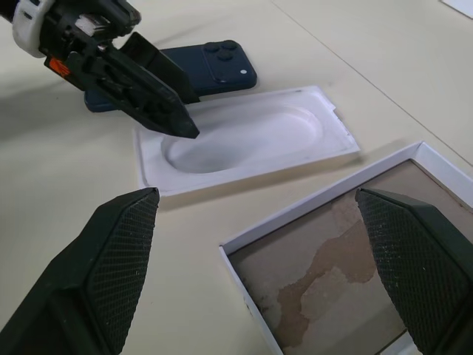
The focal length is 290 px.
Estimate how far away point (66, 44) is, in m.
0.167
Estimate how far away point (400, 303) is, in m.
0.076
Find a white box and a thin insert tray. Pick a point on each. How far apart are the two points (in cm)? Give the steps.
White box: at (347, 274), depth ≈ 18.0 cm
Thin insert tray: at (244, 137), depth ≈ 25.2 cm
Difference across the image ≈ 11.3 cm
Depth difference = 25.2 - 18.0 = 7.2 cm
Distance = √(difference across the image² + depth difference²) = √(11.3² + 7.2²) = 13.4 cm
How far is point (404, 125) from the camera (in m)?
0.267
